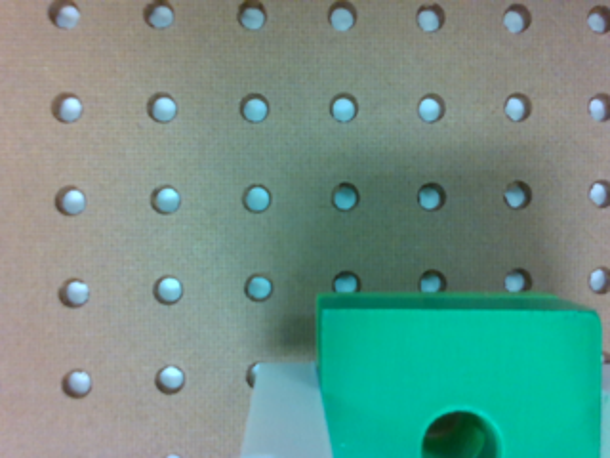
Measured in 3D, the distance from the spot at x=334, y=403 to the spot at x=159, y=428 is 6.4 centimetres.
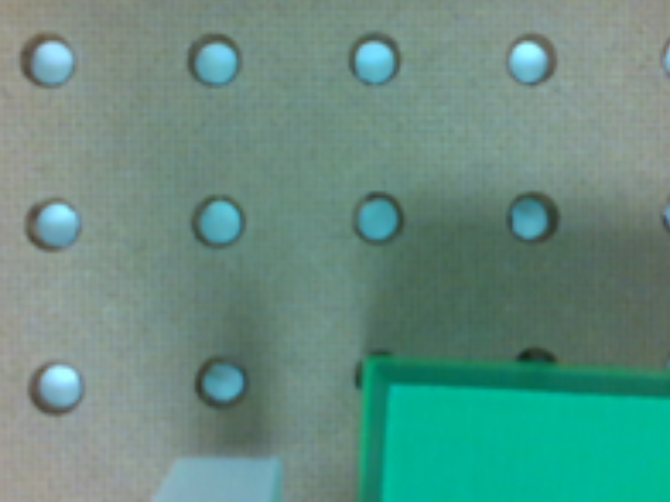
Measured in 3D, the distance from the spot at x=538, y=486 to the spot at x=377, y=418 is 2.2 centimetres.
